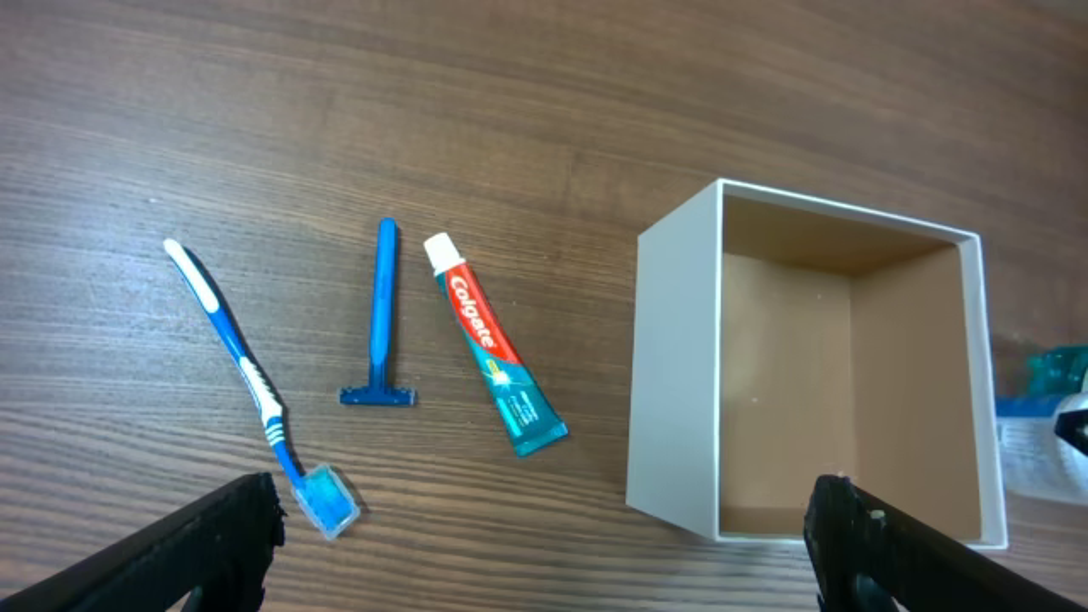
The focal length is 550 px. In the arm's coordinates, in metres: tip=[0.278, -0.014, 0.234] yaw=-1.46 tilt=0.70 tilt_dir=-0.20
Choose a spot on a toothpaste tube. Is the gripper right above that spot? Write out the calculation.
Toothpaste tube: at (534, 424)
Where the gripper would land: (439, 443)
Offset right in the picture ≈ 0.057 m
Offset up in the picture ≈ 0.012 m
Picture right, in the arm's axes = (cos(yaw), sin(yaw)) = (cos(-1.46), sin(-1.46)) = (0.111, -0.994)
Picture up, in the arm's axes = (-sin(yaw), cos(yaw)) = (0.994, 0.111)
Move = offset right × picture right + offset up × picture up = 0.057 × (0.111, -0.994) + 0.012 × (0.994, 0.111) = (0.018, -0.055) m
New position = tip + move = (0.278, -0.014) + (0.018, -0.055) = (0.296, -0.069) m
Distance to move = √(0.018² + (-0.055)²) = 0.058 m
Lined up (within 0.02 m)? 0.058 ≥ 0.02, so no
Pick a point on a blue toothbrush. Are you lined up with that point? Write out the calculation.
Blue toothbrush: at (323, 495)
Where the gripper would land: (439, 443)
Offset right in the picture ≈ -0.062 m
Offset up in the picture ≈ -0.028 m
Picture right, in the arm's axes = (cos(yaw), sin(yaw)) = (cos(-1.46), sin(-1.46)) = (0.111, -0.994)
Picture up, in the arm's axes = (-sin(yaw), cos(yaw)) = (0.994, 0.111)
Move = offset right × picture right + offset up × picture up = -0.062 × (0.111, -0.994) + (-0.028) × (0.994, 0.111) = (-0.035, 0.059) m
New position = tip + move = (0.278, -0.014) + (-0.035, 0.059) = (0.243, 0.045) m
Distance to move = √((-0.035)² + 0.059²) = 0.069 m
Lined up (within 0.02 m)? 0.069 ≥ 0.02, so no
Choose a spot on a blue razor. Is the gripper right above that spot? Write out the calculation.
Blue razor: at (376, 393)
Where the gripper would land: (439, 443)
Offset right in the picture ≈ -0.038 m
Offset up in the picture ≈ 0.028 m
Picture right, in the arm's axes = (cos(yaw), sin(yaw)) = (cos(-1.46), sin(-1.46)) = (0.111, -0.994)
Picture up, in the arm's axes = (-sin(yaw), cos(yaw)) = (0.994, 0.111)
Move = offset right × picture right + offset up × picture up = -0.038 × (0.111, -0.994) + 0.028 × (0.994, 0.111) = (0.024, 0.041) m
New position = tip + move = (0.278, -0.014) + (0.024, 0.041) = (0.302, 0.027) m
Distance to move = √(0.024² + 0.041²) = 0.048 m
Lined up (within 0.02 m)? 0.048 ≥ 0.02, so no
